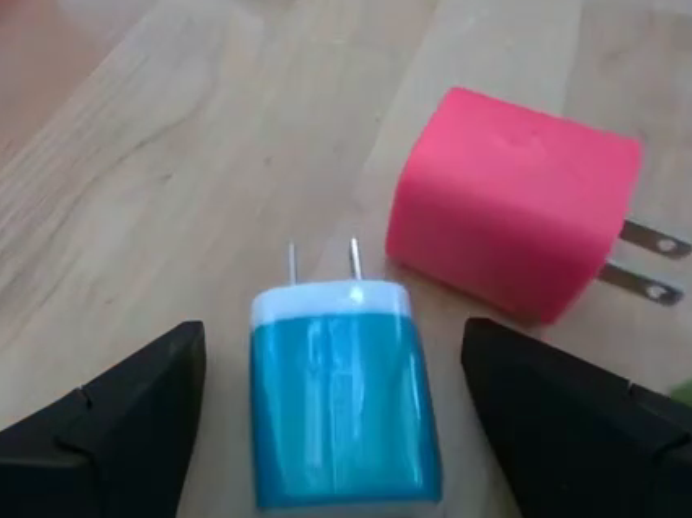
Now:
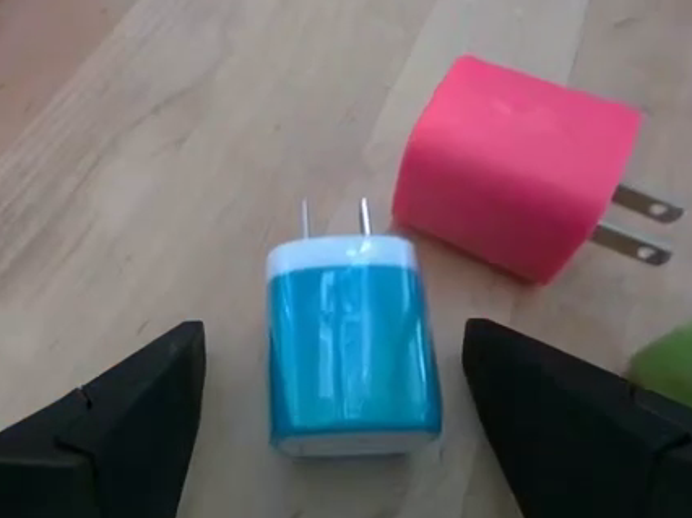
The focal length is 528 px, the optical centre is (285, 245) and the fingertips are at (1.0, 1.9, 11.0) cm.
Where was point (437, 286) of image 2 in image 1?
[434, 331]
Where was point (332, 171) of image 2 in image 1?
[321, 208]
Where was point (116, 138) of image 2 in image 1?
[98, 176]
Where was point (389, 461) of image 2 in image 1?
out of view
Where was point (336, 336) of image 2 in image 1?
[325, 393]
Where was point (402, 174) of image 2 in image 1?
[395, 211]
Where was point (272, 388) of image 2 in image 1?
[255, 452]
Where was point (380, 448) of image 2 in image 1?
[376, 515]
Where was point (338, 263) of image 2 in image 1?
[326, 312]
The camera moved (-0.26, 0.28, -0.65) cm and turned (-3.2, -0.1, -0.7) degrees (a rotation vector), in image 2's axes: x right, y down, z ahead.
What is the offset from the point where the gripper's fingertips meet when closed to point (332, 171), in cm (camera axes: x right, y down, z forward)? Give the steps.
Same point in image 1: (321, 208)
Lens distortion: small
Without the rotation = (321, 208) rotated by (3.2, 0.1, 0.7) degrees = (323, 179)
Shift in x = 323 - 332 = -9 px, too small to triangulate
Estimated depth ≈ 14.0 cm
Right of the camera = (x - centre x) · depth / focal length = (332 - 285) · 14.0 / 528 = 1.2 cm
Down from the camera = (y - centre y) · depth / focal length = (171 - 245) · 14.0 / 528 = -2.0 cm
Offset = (right, down, depth) - fingertips = (1.2, -2.0, 14.0) - (1.0, 1.9, 11.0) = (0.2, -3.9, 3.0) cm
Between the fingers? no
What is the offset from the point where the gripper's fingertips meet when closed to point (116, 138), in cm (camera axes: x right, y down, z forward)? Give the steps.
Same point in image 1: (98, 176)
Lens distortion: small
Without the rotation = (98, 176) rotated by (3.2, 0.1, 0.7) degrees = (98, 144)
Shift in x = 98 - 116 = -18 px
Pixels from centre = 98 - 285 = -187 px
Depth = (focal length · move right - pixels from centre · move ahead) / shift = (528 · (-0.26) - (-187) · (-0.65)) / (-18) = (-137.28 - 121.55) / (-18) = -258.83 / (-18) = 14.4 cm
Right of the camera = (x - centre x) · depth / focal length = (116 - 285) · 14.4 / 528 = -4.6 cm
Down from the camera = (y - centre y) · depth / focal length = (138 - 245) · 14.4 / 528 = -2.9 cm
Offset = (right, down, depth) - fingertips = (-4.6, -2.9, 14.4) - (1.0, 1.9, 11.0) = (-5.6, -4.8, 3.4) cm
Between the fingers? no
